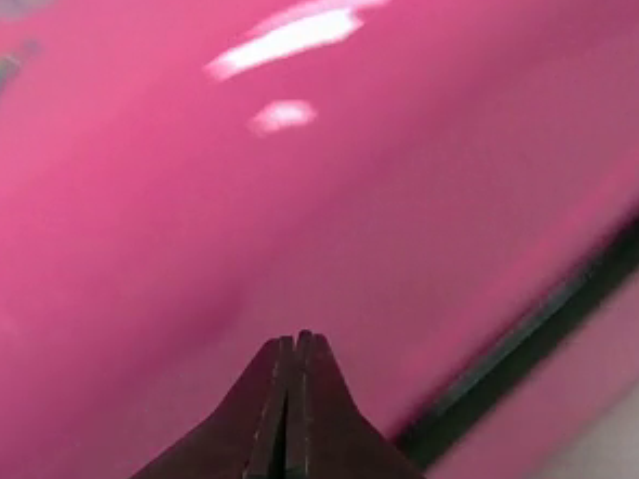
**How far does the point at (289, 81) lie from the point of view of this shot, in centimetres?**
About 18.0 centimetres.

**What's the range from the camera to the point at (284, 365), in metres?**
I'd say 0.128 metres.

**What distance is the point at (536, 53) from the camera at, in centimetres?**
20.0 centimetres from the camera.

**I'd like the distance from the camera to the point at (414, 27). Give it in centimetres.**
About 18.6 centimetres.

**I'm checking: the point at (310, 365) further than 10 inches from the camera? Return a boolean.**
false

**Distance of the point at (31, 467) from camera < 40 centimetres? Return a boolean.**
true

